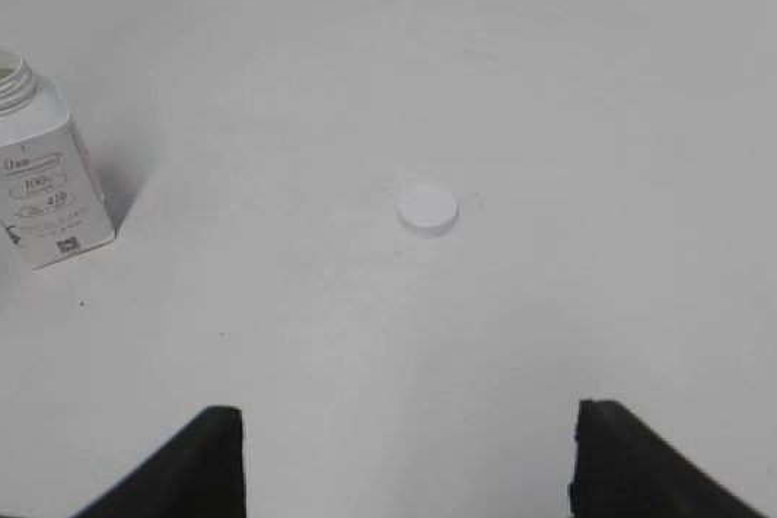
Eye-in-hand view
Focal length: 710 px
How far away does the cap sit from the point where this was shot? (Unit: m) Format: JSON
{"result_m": 0.464}

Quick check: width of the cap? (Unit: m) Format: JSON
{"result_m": 0.039}

